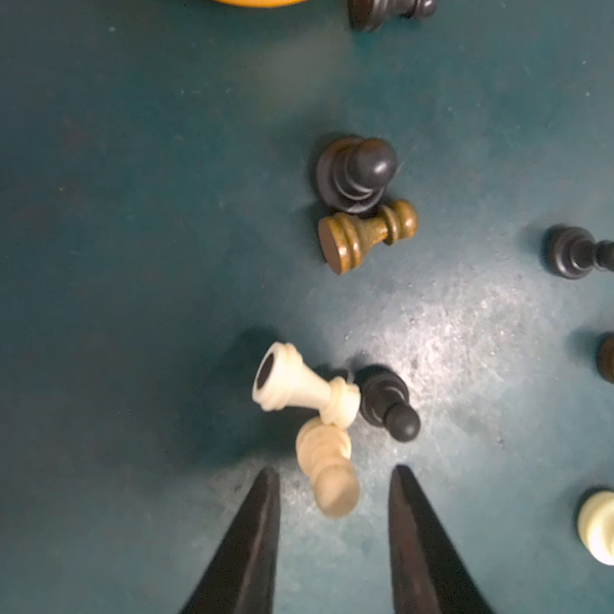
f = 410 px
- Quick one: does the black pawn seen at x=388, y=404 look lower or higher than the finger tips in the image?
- In the image, the black pawn seen at x=388, y=404 appears higher than the finger tips.
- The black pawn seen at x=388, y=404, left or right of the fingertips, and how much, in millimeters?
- Something like 15 mm to the right.
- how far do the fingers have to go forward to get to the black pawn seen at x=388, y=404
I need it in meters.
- Estimated 0.022 m.
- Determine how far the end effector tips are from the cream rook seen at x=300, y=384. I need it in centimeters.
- Something like 2.7 cm.
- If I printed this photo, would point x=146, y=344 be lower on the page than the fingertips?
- No.
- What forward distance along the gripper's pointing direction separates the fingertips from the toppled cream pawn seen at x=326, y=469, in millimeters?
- Close to 8 mm.
